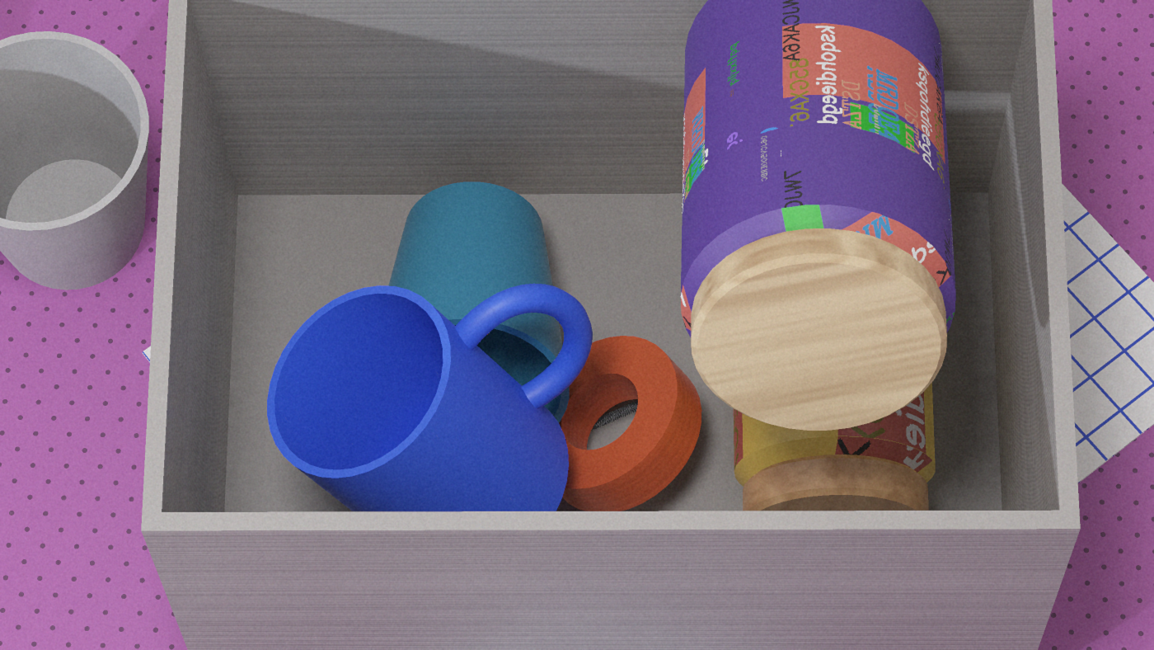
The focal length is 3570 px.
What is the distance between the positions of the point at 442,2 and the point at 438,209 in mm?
109

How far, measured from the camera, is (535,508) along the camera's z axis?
1.25m

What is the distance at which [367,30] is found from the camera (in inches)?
48.85

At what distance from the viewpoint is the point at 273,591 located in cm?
119.9

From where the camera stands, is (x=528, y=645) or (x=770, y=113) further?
(x=528, y=645)

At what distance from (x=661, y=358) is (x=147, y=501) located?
0.758ft

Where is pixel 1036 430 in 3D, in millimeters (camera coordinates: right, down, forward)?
(155, 35, 1204)

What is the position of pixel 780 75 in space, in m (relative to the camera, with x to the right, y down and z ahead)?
(0.066, -0.081, 1.157)

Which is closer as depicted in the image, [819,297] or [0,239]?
[819,297]

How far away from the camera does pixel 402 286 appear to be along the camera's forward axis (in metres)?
1.28

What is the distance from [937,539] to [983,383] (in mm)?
198

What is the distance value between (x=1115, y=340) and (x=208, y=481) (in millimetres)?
346

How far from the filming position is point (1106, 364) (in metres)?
1.34

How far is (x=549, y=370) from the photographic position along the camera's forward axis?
1252 mm

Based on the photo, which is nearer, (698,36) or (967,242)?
(698,36)

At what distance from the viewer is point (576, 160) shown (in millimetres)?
1339

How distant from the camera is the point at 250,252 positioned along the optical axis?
136.0 cm

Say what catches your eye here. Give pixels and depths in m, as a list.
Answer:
- jar (816, 208): 1.112 m
- cup (70, 159): 1.377 m
